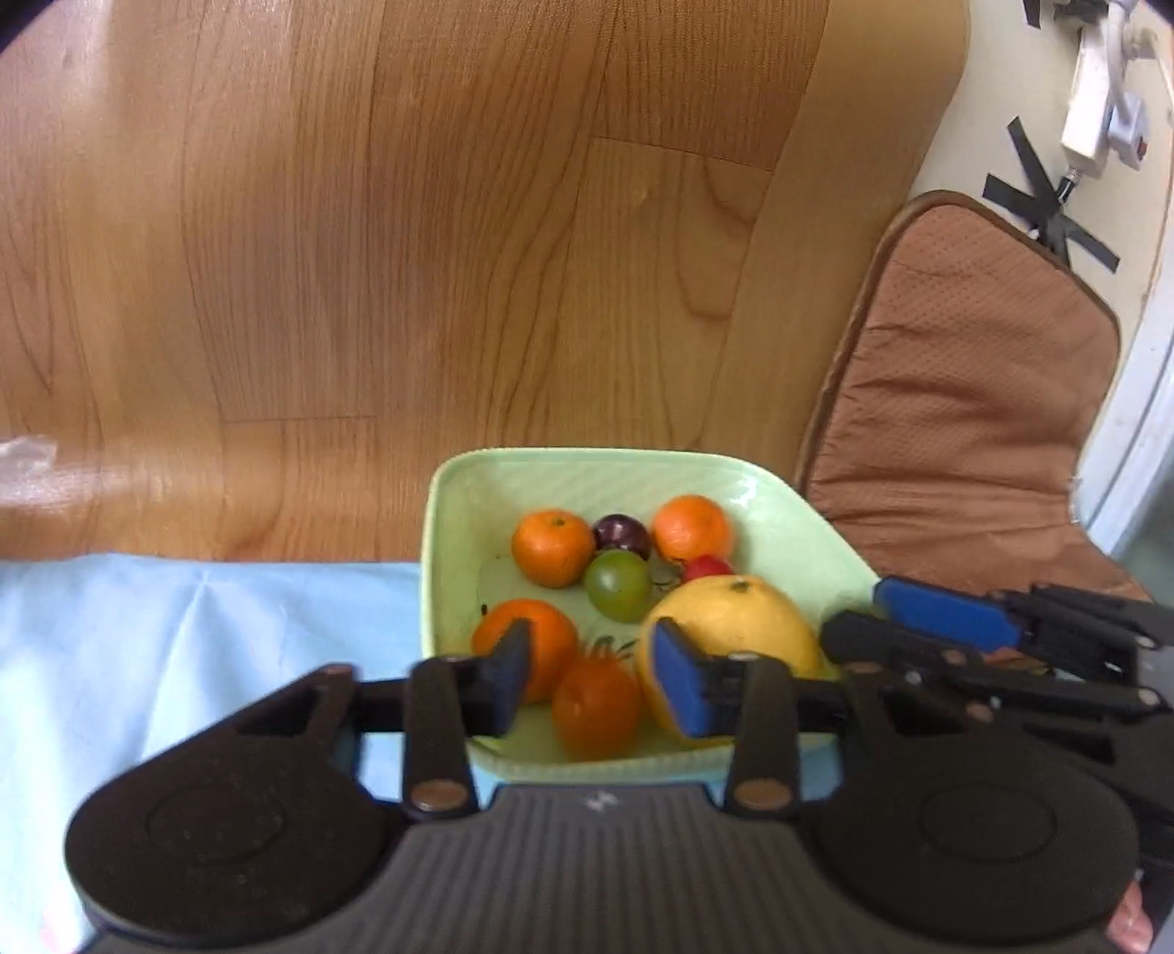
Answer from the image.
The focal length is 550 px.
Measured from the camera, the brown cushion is 29.2 cm away.
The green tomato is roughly 2.9 cm across.
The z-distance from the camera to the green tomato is 22.8 cm.
